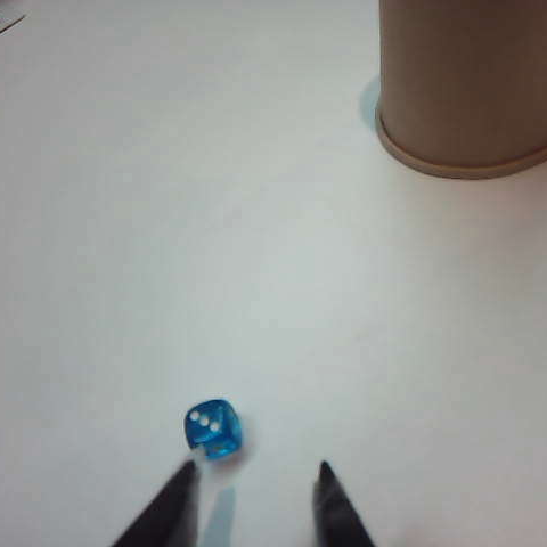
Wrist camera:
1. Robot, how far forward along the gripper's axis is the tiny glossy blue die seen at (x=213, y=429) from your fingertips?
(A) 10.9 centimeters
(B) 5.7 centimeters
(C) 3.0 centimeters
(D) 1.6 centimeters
C
